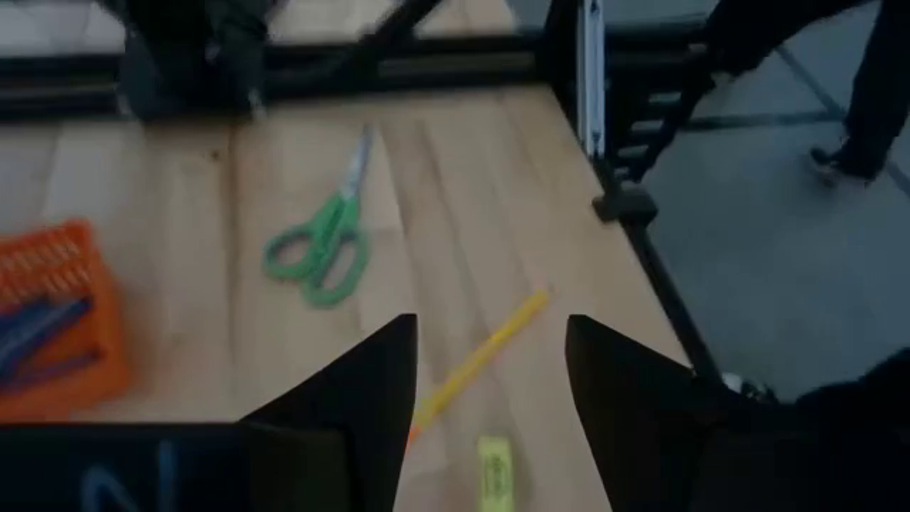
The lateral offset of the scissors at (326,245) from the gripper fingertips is 11.6 centimeters left.
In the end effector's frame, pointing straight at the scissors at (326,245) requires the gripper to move down.
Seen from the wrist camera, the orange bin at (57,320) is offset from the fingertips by 28.4 centimeters left.
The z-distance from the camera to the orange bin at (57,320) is 31.0 centimeters.
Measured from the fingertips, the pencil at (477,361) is 22.9 centimeters away.
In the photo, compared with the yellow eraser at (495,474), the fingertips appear higher.
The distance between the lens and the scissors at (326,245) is 36.8 centimeters.
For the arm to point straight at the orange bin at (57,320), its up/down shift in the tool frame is 8.9 centimeters down.
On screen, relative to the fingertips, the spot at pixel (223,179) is higher.
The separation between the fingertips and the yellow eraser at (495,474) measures 22.1 centimeters.
